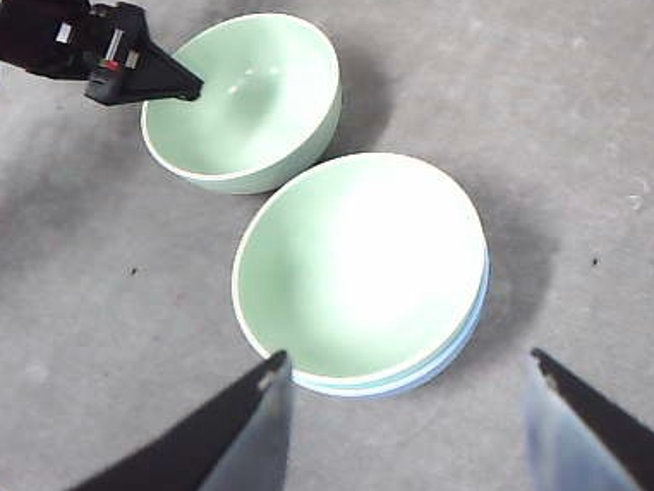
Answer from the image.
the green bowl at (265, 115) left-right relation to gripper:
left
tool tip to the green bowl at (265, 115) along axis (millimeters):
420
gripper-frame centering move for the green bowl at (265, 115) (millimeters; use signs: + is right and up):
-101, -56
